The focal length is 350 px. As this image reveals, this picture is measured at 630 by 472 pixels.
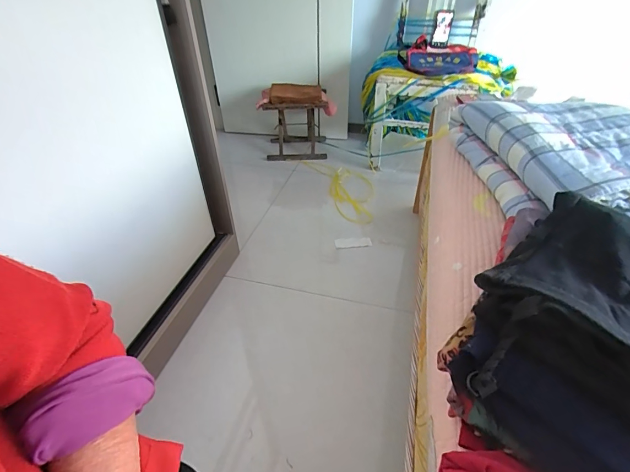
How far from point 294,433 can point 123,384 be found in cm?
69.7

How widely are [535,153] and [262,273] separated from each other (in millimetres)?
895

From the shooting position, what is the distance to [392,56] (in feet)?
5.41

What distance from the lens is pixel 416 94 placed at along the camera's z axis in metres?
1.54

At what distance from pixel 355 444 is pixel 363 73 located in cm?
185.0

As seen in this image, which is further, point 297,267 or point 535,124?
point 297,267

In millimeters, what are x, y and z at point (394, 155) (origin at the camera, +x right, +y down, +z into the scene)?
(402, -408, 1768)

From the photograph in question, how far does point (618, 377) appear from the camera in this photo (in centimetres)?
28.4

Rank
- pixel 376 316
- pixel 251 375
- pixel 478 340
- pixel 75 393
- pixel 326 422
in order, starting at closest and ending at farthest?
pixel 75 393
pixel 478 340
pixel 326 422
pixel 251 375
pixel 376 316

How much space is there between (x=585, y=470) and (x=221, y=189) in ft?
3.64

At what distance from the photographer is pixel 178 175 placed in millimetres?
1144

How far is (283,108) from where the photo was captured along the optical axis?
66.95 inches

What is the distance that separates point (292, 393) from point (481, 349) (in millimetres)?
692

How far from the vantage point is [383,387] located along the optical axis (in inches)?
34.26

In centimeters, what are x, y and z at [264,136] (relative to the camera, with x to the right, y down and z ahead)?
(-29.2, -58.0, 202.9)

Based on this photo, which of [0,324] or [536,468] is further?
[536,468]

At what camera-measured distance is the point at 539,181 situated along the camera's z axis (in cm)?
56.9

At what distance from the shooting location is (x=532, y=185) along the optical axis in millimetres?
585

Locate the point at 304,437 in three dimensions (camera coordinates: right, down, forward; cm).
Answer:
(-2.4, 47.4, 82.4)

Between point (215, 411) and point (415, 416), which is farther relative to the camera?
point (215, 411)

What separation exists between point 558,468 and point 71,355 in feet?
1.28

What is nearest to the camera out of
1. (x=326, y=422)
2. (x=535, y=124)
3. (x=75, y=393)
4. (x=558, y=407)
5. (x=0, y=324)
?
(x=0, y=324)

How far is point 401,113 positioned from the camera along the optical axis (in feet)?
5.57
